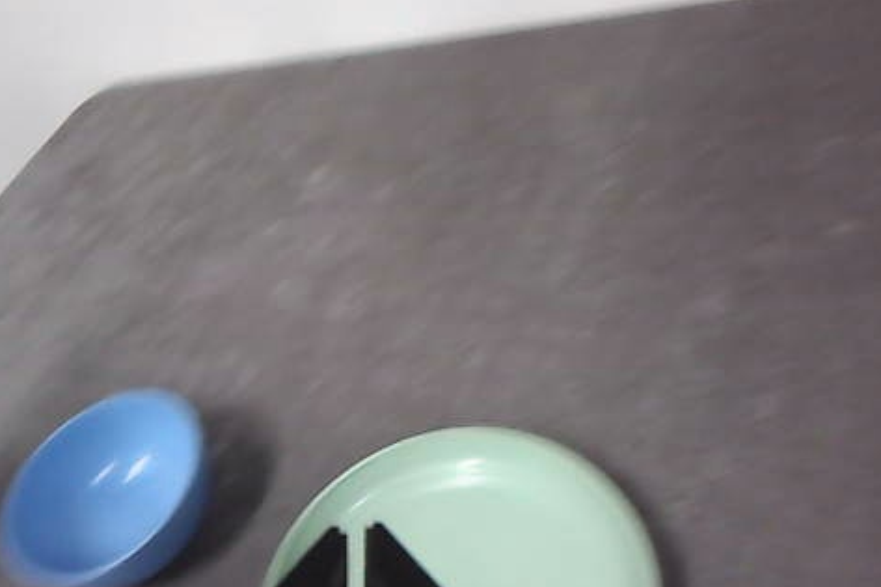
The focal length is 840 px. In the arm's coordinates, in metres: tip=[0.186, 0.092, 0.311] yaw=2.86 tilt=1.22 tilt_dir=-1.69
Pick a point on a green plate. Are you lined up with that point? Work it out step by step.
Green plate: pixel (524, 580)
Where the gripper would land if it went straight down: below the image
Offset right in the image: about -0.027 m
Offset up in the image: about 0.160 m
Image right, in the arm's axes = (cos(yaw), sin(yaw)) = (cos(2.86), sin(2.86)) = (-0.961, 0.278)
Image up, in the arm's axes = (-sin(yaw), cos(yaw)) = (-0.278, -0.961)
Move = offset right * image right + offset up * image up = -0.027 * (-0.961, 0.278) + 0.160 * (-0.278, -0.961) = (-0.019, -0.161) m
Goal = tip + move = (0.186, 0.092) + (-0.019, -0.161) = (0.167, -0.069) m
Length of the move = sqrt((-0.019)^2 + (-0.161)^2) = 0.162 m
Lined up (within 0.02 m)? 0.162 >= 0.02, so no
